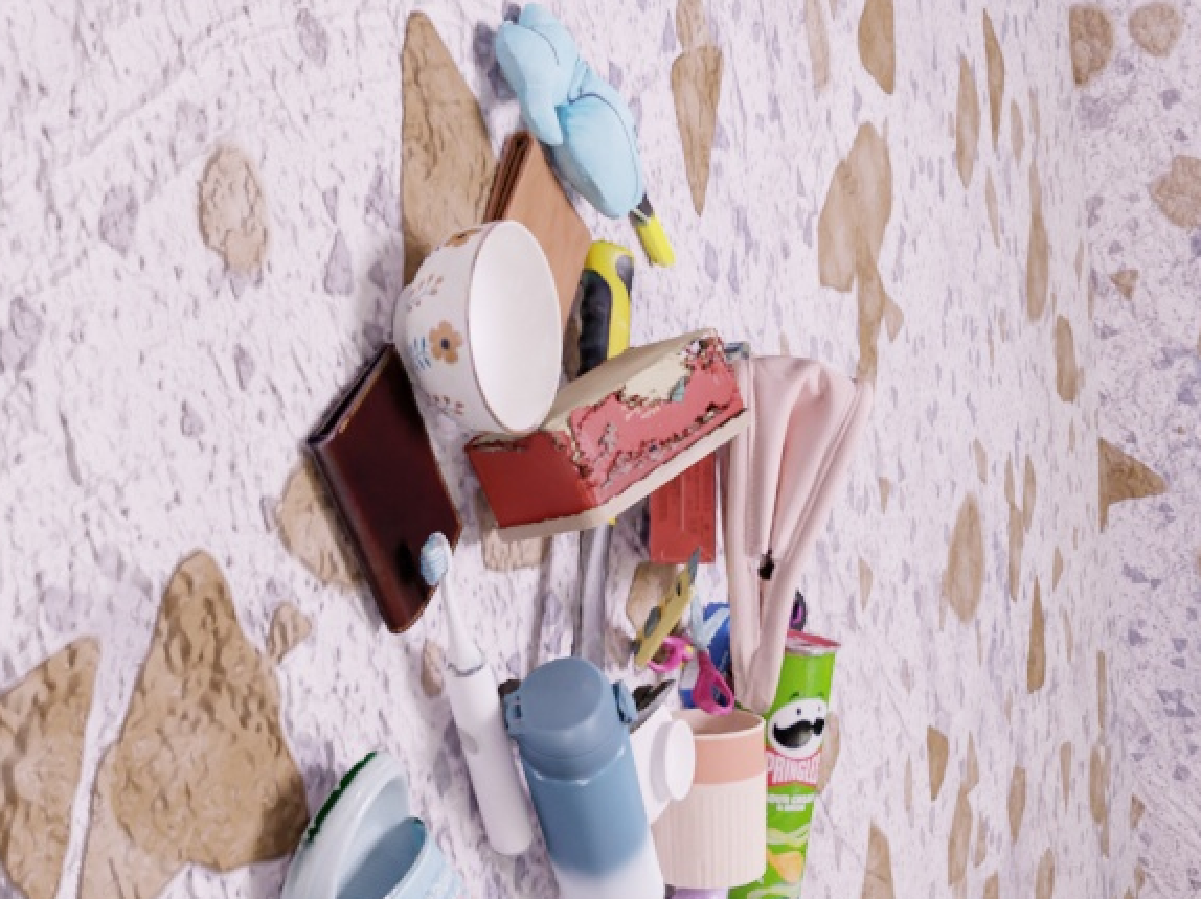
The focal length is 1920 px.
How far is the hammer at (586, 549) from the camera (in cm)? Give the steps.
Opposite edges: (602, 240), (567, 646)
True size parallel to the image plane ≈ 25.1 cm
Size in the image = sqrt((602 - 567)^2 + (646 - 240)^2) = 408 px
Distance from the camera = focal length * true size / size in the image = 1920 * 25.1 / 408 = 118.1 cm
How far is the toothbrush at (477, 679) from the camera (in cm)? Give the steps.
Opposite edges: (431, 534), (516, 856)
True size parallel to the image plane ≈ 17.9 cm
Size in the image = sqrt((516 - 431)^2 + (856 - 534)^2) = 333 px
Distance from the camera = focal length * true size / size in the image = 1920 * 17.9 / 333 = 103.2 cm
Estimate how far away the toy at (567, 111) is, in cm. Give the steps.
Opposite edges: (504, 20), (641, 203)
True size parallel to the image plane ≈ 13.9 cm
Size in the image = sqrt((641 - 504)^2 + (203 - 20)^2) = 229 px
Distance from the camera = focal length * true size / size in the image = 1920 * 13.9 / 229 = 116.5 cm
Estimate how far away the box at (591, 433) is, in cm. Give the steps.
Opposite edges: (489, 507), (734, 369)
True size parallel to the image plane ≈ 16.3 cm
Size in the image = sqrt((734 - 489)^2 + (507 - 369)^2) = 281 px
Distance from the camera = focal length * true size / size in the image = 1920 * 16.3 / 281 = 111.4 cm
